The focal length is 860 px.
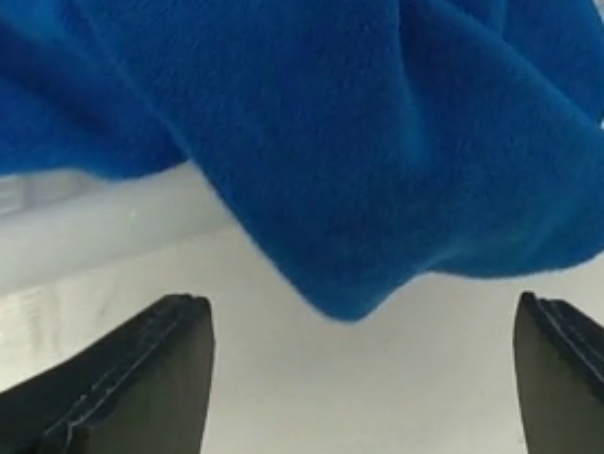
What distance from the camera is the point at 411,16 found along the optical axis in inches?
6.08

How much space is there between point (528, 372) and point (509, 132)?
52 millimetres

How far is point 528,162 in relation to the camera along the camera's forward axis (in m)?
0.173

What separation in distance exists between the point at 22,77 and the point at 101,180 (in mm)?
28

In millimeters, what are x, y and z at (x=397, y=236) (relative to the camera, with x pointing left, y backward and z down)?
(-19, -170, 2)

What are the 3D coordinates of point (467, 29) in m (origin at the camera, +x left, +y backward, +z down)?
(-0.031, -0.158, -0.037)

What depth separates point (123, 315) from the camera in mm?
271

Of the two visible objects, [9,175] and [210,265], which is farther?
[210,265]

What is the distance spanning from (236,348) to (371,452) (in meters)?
0.060

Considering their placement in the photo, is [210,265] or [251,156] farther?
[210,265]

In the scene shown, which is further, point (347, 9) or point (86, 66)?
point (86, 66)

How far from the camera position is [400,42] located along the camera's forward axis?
0.509 ft

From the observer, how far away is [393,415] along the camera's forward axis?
29.4 centimetres

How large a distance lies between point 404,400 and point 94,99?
0.164m

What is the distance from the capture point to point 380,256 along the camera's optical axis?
172mm

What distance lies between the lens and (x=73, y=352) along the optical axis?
269 millimetres

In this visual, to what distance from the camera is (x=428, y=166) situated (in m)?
0.164

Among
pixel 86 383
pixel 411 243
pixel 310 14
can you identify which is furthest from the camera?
pixel 411 243

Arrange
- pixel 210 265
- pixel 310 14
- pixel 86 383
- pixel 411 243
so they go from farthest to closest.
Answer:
pixel 210 265, pixel 411 243, pixel 310 14, pixel 86 383

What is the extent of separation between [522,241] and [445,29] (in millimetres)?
59

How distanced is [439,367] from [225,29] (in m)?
0.183

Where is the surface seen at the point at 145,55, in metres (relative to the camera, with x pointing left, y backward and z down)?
(0.026, -0.144, -0.029)

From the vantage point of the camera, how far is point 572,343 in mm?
114
